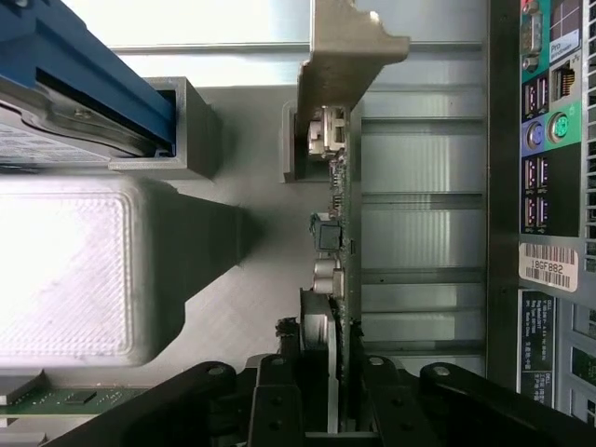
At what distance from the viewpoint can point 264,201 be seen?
191mm

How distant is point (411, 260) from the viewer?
0.643 ft

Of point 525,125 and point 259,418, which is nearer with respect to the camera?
point 259,418

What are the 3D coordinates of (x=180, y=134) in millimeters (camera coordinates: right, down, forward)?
(-48, -38, 150)

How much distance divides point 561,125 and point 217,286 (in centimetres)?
17.3

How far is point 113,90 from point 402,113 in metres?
0.141

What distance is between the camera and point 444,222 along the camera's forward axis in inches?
7.65

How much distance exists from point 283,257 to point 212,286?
40mm

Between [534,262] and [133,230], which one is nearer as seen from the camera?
[133,230]

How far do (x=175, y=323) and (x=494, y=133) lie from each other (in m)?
0.174

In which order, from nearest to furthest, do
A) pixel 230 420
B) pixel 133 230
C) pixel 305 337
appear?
1. pixel 133 230
2. pixel 230 420
3. pixel 305 337

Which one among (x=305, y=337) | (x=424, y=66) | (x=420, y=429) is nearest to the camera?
(x=420, y=429)

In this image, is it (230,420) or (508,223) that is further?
(508,223)

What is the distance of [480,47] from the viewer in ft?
0.618

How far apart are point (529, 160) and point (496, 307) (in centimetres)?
7.3

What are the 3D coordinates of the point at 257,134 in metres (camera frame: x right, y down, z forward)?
(-0.021, -0.049, 0.191)

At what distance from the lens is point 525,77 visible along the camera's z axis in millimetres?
170

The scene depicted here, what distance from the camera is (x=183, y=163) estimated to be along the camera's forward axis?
5.93 inches

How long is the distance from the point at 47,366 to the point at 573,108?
7.20 inches

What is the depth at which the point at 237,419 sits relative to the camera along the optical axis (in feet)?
0.320

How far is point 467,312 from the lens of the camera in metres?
0.196

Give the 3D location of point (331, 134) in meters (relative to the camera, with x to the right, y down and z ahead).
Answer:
(0.011, -0.031, 0.122)

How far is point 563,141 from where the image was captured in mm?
148
